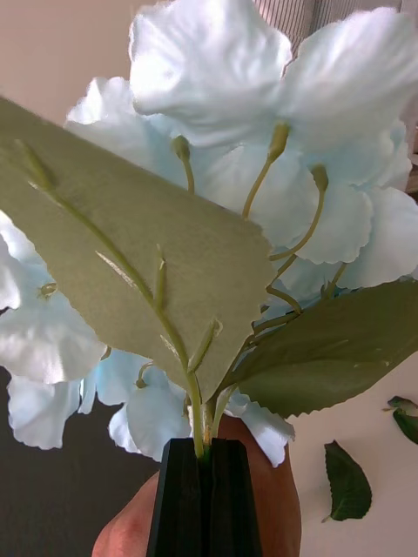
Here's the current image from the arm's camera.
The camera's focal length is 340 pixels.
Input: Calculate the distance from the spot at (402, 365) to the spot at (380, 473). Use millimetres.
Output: About 250 millimetres.
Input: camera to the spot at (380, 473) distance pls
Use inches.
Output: About 18.6 inches.
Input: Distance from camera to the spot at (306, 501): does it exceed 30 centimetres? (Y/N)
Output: Y.
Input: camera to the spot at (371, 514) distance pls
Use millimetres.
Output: About 426 millimetres.
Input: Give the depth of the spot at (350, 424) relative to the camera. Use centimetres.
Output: About 52.9 centimetres.
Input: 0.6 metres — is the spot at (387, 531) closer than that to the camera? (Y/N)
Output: Y.
